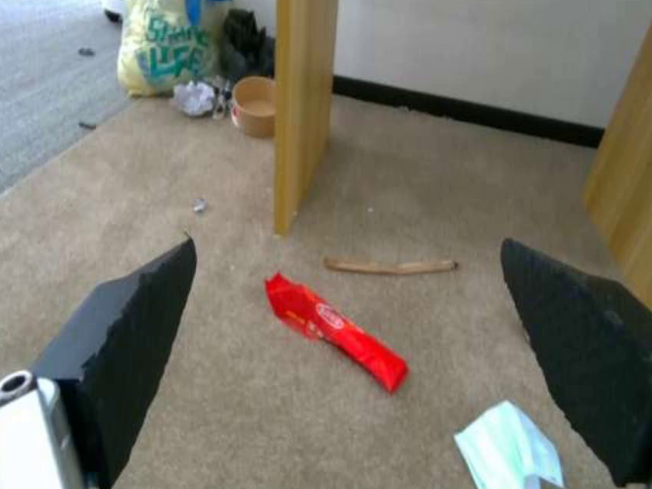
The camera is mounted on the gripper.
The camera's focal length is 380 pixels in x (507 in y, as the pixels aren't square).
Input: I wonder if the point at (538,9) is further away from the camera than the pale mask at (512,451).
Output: Yes
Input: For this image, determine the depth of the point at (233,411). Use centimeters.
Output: Around 49 cm.
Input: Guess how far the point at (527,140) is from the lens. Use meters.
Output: 1.16 m, roughly.
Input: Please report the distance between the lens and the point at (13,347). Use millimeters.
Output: Roughly 526 mm from the viewpoint.
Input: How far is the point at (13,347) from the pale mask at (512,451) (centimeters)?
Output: ~68 cm
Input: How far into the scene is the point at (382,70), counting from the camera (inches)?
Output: I'd estimate 48 in.
